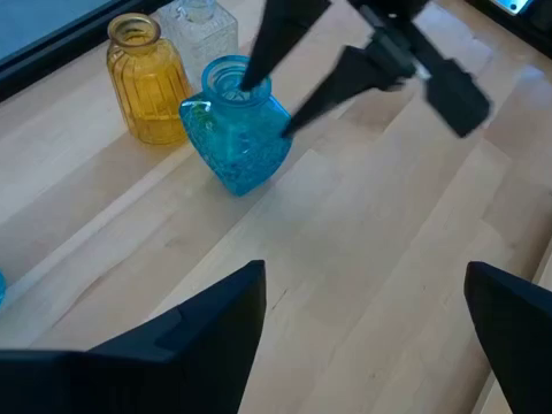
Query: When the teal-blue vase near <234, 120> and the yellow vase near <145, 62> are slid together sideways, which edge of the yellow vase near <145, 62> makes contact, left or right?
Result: Right
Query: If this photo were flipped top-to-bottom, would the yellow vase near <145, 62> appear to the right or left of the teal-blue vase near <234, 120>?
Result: Left
